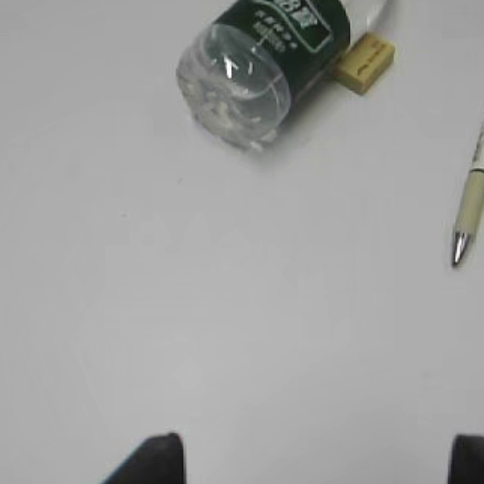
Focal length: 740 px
need width of the yellow eraser
(in cm) Just the number.
2.2
What's the z-distance of the yellow eraser from the camera in cm? Just the number.
41.1
Work out how long the yellow eraser is. (in cm) Just the number.
3.4
camera to the bottle distance pls
(in cm) Just the number.
36.5
